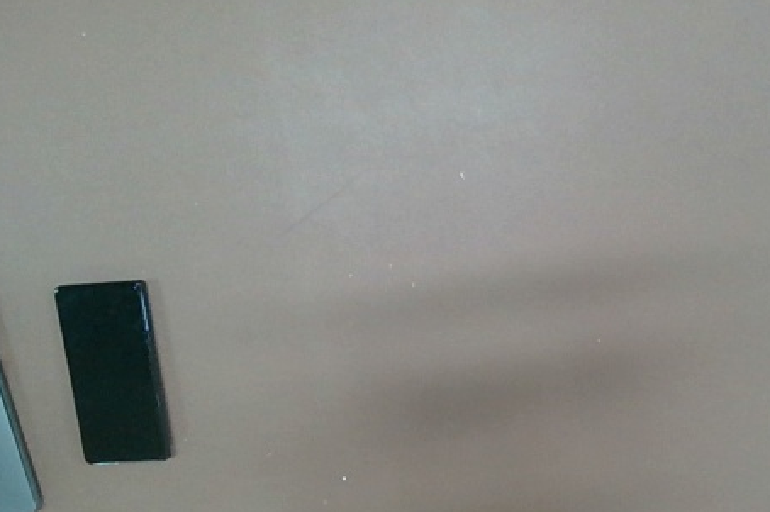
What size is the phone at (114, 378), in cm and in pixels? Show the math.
True size ~ 15.7 cm
Endpoints: (99, 283), (128, 460)
Size in pixels = sqrt((128 - 99)**2 + (460 - 283)**2) = 179 px
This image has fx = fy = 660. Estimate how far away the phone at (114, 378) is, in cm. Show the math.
Distance = focal length * true size / size in pixels = 660 * 15.7 / 179 = 57.9 cm
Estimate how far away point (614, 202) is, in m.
0.543
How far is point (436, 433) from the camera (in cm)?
58.1
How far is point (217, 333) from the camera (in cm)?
55.6
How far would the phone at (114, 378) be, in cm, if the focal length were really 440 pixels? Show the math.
Distance = focal length * true size / size in pixels = 440 * 15.7 / 179 = 38.6 cm
